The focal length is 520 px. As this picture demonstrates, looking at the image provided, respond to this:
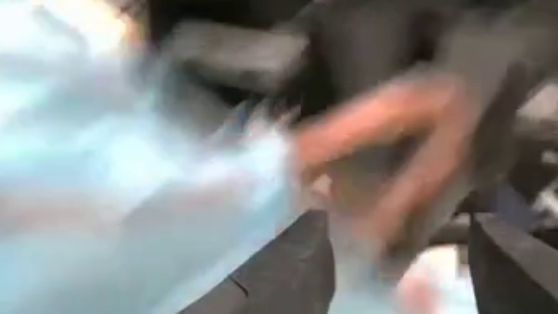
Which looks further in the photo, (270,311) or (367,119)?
(367,119)

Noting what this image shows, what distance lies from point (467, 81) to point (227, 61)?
0.082 metres

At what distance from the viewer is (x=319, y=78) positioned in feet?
0.537

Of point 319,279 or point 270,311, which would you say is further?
point 319,279

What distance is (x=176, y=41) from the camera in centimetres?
18.4

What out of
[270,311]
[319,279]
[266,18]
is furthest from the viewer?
[266,18]

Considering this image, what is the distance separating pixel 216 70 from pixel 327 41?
0.047 m

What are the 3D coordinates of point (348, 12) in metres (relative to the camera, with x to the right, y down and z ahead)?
(0.020, -0.042, 0.150)

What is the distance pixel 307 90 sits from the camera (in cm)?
17.0

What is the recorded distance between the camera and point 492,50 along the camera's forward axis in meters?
0.142

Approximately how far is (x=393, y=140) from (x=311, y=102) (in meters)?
0.044

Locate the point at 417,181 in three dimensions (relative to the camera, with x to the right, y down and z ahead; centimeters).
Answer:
(3.3, 0.6, 12.3)

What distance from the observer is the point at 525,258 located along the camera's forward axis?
0.077 m

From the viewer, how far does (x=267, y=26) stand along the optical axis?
0.607 ft

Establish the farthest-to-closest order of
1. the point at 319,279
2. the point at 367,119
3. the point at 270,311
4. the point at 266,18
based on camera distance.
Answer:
1. the point at 266,18
2. the point at 367,119
3. the point at 319,279
4. the point at 270,311

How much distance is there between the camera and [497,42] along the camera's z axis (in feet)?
0.468

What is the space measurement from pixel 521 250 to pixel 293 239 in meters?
0.038

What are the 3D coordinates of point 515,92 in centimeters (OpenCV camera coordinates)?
(7.0, -1.9, 14.5)

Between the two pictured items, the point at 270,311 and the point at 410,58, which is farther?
the point at 410,58

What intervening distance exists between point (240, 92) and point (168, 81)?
0.084 feet

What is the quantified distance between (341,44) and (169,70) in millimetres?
68

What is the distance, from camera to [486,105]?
138 mm

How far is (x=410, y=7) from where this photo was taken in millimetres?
154
